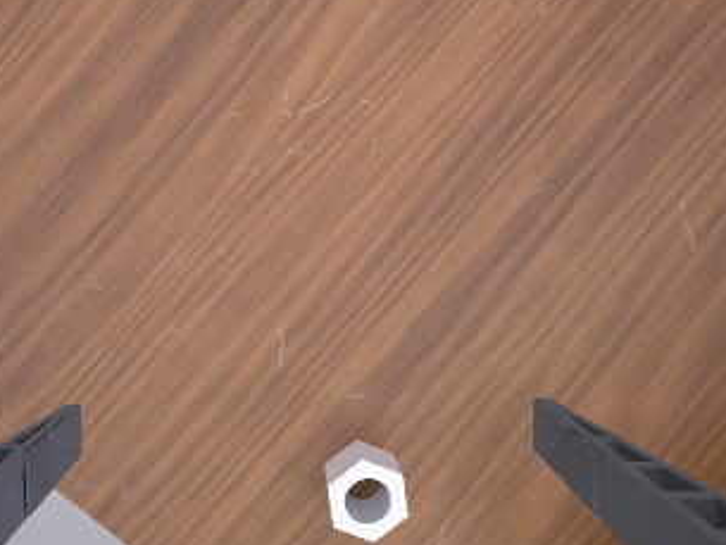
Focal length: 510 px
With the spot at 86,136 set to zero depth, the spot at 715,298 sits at 6.4 centimeters.
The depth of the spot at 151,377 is 22.4 centimeters.
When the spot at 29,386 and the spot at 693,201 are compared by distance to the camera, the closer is the spot at 29,386.
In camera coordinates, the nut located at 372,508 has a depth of 24.6 centimeters.
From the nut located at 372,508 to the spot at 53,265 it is 17.8 centimeters.
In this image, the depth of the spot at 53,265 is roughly 20.7 centimeters.
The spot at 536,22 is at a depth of 22.5 centimeters.
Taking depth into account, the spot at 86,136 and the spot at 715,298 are 29.1 centimeters apart.
